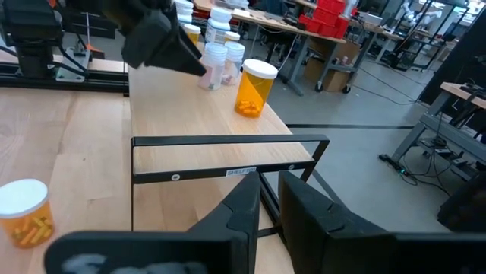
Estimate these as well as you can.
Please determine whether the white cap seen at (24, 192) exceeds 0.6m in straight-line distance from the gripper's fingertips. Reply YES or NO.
NO

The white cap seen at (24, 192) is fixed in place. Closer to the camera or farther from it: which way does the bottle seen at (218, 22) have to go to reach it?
closer

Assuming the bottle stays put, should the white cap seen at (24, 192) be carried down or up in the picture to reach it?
up

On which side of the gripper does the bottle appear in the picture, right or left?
left

